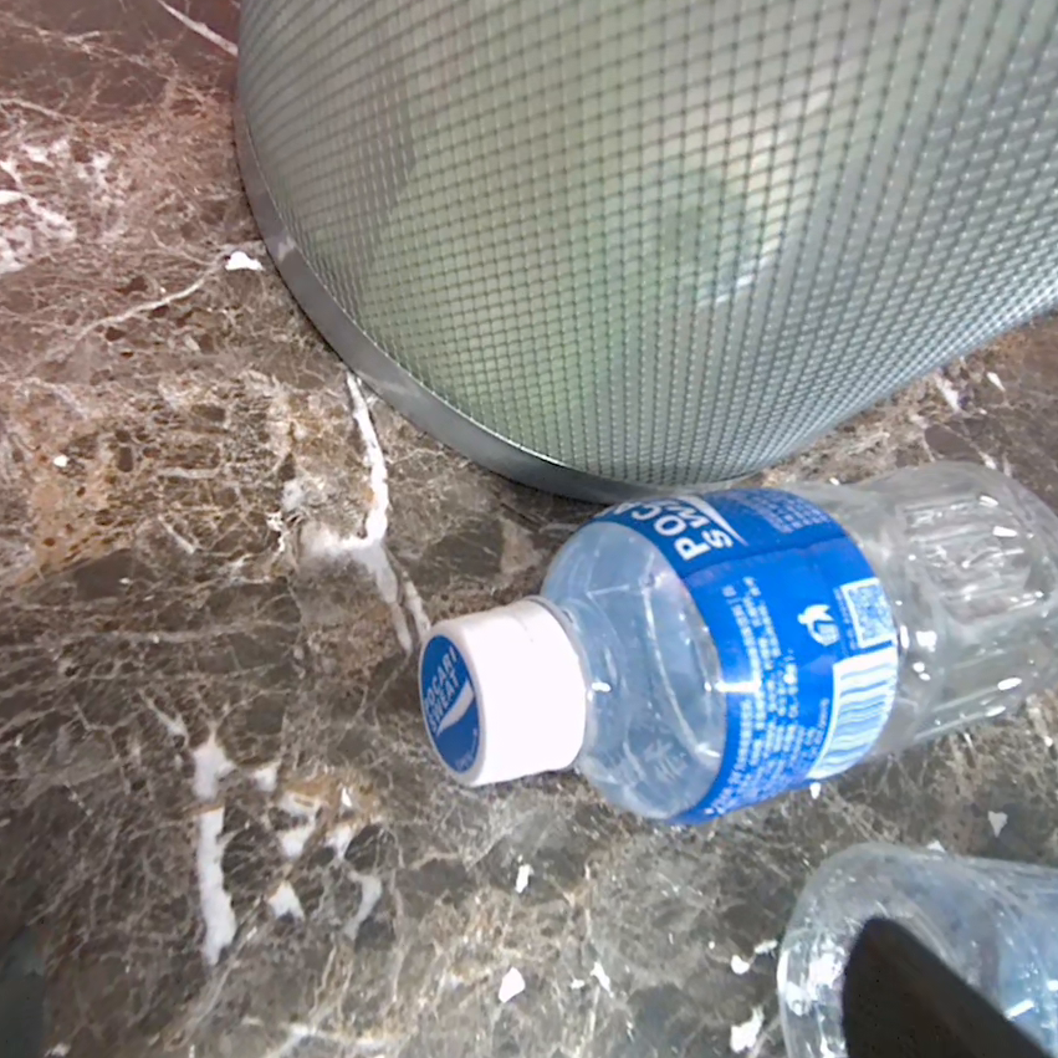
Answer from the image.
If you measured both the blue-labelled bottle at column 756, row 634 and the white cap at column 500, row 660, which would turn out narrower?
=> white cap
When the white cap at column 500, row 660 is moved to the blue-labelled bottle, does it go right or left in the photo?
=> right
